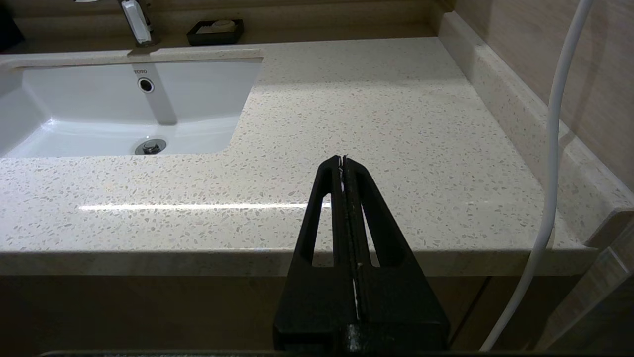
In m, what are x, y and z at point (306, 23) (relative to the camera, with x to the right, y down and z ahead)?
(-0.023, -0.301, 0.612)

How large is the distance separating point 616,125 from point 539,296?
155 mm

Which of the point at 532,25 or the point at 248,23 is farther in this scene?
the point at 248,23

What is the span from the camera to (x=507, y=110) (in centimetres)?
32.1

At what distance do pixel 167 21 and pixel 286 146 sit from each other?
0.479m

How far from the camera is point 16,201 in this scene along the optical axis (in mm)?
303

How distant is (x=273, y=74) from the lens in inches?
18.67

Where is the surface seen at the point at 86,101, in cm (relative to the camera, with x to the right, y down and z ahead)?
(-45.2, -15.3, 61.7)

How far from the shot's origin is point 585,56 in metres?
0.241

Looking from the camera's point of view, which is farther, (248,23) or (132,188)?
(248,23)

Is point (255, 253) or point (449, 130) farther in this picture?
point (449, 130)

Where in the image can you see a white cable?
(554, 149)

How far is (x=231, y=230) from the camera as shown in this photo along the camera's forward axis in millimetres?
257

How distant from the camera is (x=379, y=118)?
0.365 m

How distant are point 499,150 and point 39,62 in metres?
0.762

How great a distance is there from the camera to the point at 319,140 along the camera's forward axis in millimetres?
342

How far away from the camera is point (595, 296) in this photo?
9.19 inches

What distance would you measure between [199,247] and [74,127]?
0.575m
